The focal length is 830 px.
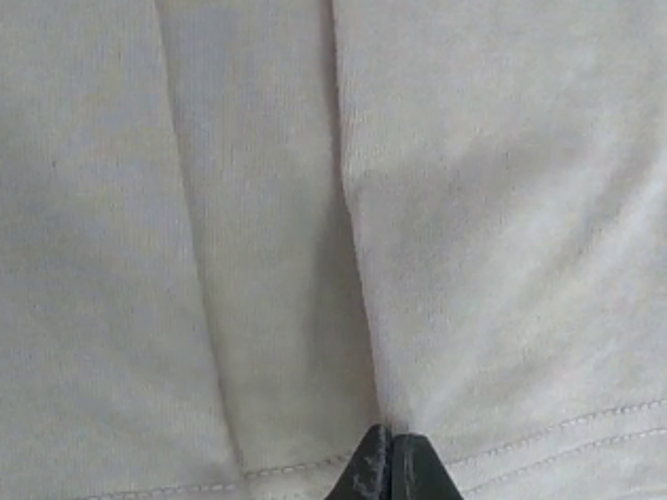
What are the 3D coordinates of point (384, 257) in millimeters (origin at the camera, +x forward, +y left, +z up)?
(159, -10, -2)

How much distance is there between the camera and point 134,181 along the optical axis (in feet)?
0.482

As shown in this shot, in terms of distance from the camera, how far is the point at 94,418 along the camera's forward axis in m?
0.157

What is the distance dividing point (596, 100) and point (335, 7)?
5.3 cm

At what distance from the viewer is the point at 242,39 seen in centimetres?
14.3

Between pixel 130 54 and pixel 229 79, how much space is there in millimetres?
16

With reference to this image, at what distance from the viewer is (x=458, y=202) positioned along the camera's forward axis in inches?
6.26

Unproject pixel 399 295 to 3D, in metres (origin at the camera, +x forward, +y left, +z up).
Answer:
(0.161, -0.013, -0.009)

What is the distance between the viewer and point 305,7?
0.144 m

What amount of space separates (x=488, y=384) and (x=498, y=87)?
0.060 m

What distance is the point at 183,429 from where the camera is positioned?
0.531ft

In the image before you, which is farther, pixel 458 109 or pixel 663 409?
pixel 663 409

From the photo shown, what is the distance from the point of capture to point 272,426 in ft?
0.552

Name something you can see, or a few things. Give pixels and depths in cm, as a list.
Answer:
- tan cloth t-shirt (562, 157): 16.1 cm

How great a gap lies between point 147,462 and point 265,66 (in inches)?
3.06

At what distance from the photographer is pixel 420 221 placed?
158mm

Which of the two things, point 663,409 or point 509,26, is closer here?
point 509,26
